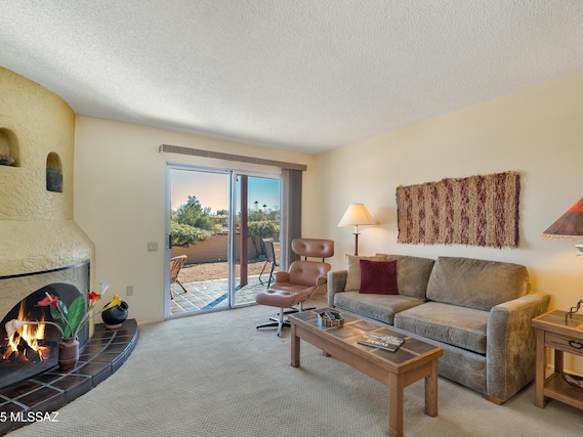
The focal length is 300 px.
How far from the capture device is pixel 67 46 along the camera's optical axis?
6.82 ft

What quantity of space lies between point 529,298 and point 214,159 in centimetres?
382

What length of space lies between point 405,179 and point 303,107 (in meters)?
1.60

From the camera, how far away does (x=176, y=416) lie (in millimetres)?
1939

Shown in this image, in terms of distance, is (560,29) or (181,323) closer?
(560,29)

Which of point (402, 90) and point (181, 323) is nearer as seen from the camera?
point (402, 90)

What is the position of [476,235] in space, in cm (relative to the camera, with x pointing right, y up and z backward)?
(190, -18, -299)

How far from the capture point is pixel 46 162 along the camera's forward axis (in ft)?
9.26

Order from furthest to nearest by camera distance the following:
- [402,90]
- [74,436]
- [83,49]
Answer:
[402,90] → [83,49] → [74,436]

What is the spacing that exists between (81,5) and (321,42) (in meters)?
1.42

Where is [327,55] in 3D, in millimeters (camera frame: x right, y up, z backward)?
(266, 1202, -2178)

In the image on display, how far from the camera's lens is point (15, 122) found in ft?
7.94

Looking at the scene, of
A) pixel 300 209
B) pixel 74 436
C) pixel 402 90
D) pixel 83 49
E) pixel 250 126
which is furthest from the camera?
pixel 300 209

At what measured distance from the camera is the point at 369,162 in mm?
4228

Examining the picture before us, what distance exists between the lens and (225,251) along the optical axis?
440 cm

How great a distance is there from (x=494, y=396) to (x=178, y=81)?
3463 mm

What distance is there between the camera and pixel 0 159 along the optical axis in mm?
2348

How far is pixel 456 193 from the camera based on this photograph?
3182 millimetres

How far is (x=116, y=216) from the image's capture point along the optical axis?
357cm

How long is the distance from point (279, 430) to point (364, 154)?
11.7ft

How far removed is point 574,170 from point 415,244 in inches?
63.3

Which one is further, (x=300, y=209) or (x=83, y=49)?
(x=300, y=209)

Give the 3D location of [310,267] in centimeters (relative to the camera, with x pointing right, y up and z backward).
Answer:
(27, -68, -407)
